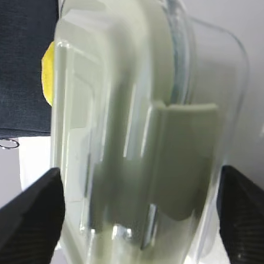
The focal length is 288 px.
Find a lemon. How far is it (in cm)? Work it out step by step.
Location: (46, 80)
Edges: (47, 102), (48, 47)
Apparent size = sqrt((48 - 47)**2 + (102 - 47)**2) = 55 px
Physical size ~ 4.8 cm
Distance from the camera = focal length * physical size / apparent size = 288 * 4.8 / 55 = 25.1 cm
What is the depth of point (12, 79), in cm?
33.0
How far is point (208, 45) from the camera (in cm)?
13.3
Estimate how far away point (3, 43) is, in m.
0.32
